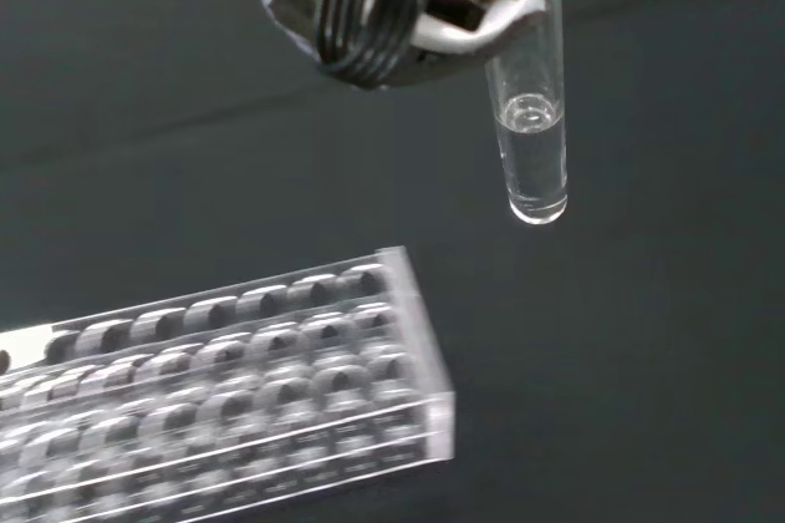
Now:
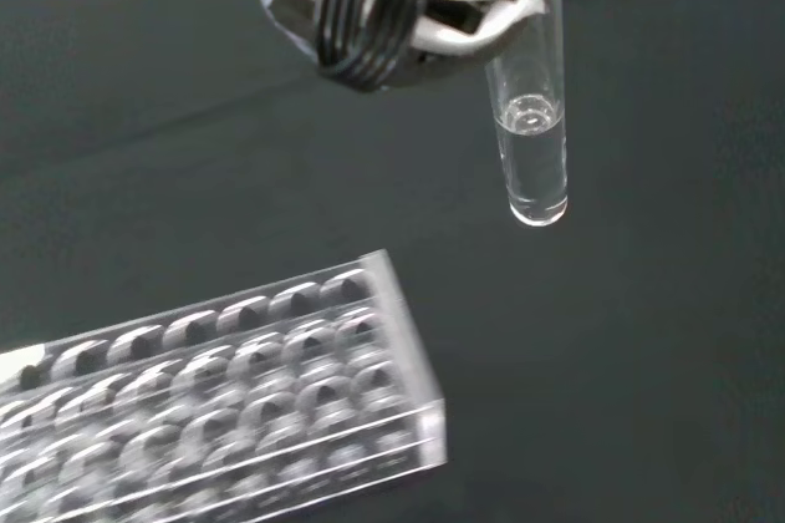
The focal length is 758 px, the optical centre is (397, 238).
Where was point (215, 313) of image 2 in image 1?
[236, 298]
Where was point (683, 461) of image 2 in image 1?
[686, 468]
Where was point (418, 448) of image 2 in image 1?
[425, 441]
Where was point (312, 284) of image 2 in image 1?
[329, 276]
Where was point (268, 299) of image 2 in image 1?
[287, 287]
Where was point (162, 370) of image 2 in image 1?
[183, 351]
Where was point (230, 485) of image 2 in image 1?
[241, 466]
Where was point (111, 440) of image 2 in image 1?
[132, 415]
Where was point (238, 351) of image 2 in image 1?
[257, 336]
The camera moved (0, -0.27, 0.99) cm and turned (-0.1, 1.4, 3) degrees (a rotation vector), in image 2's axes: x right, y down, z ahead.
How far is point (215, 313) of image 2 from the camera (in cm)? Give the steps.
Match in image 1: (236, 298)
Lens distortion: small
With the camera's turn undone = (236, 298) rotated by (0.1, -1.4, -3) degrees = (220, 306)
Shift in y = 306 - 313 = -7 px, too small to triangulate
Depth by eye ≈ 42.1 cm
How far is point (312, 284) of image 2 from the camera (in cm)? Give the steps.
Match in image 1: (329, 276)
Lens distortion: small
With the camera's turn undone = (329, 276) rotated by (0.1, -1.4, -3) degrees = (312, 279)
Shift in y = 279 - 284 = -5 px, too small to triangulate
Depth by eye ≈ 42.9 cm
